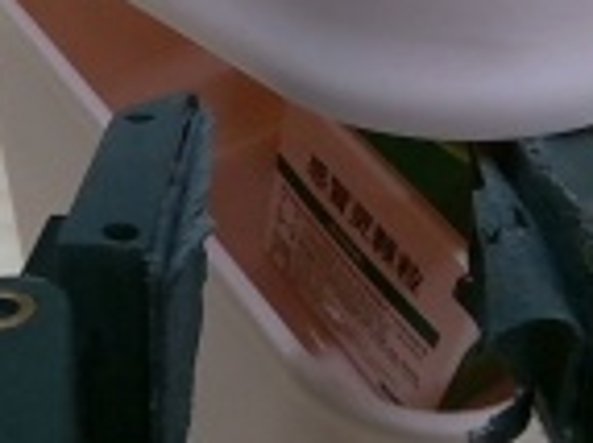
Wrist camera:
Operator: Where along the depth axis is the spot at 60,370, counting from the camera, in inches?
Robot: The spot at 60,370 sits about 2.5 inches away.
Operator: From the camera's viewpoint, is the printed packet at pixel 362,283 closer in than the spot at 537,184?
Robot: no
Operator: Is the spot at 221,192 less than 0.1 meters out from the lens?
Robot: no
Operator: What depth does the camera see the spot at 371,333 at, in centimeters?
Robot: Roughly 25.9 centimeters.
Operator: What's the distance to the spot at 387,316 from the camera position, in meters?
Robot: Depth: 0.248 meters.
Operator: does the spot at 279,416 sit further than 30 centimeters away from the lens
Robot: no
